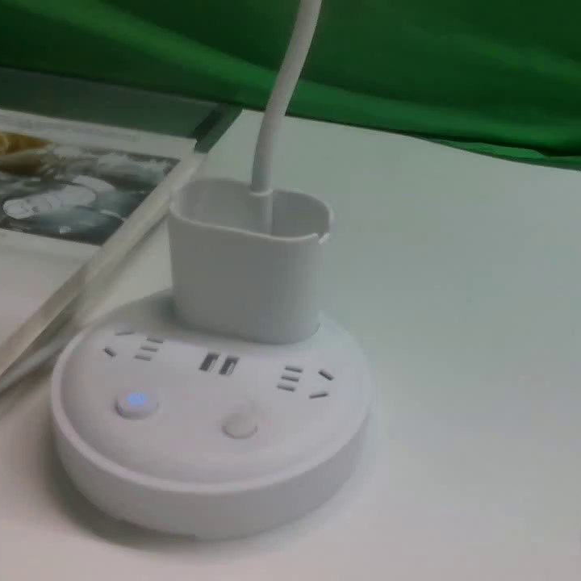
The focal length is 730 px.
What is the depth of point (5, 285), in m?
0.331
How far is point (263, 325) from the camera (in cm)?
32.6
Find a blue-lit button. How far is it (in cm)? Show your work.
Position in the image: (135, 404)
Edge pixels: (116, 404), (158, 404)
Size in the image = 158 - 116 = 42 px
Actual size ~ 1.5 cm
Depth = focal length * actual size / size in the image = 730 * 1.5 / 42 = 26.1 cm
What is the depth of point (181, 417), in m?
0.286
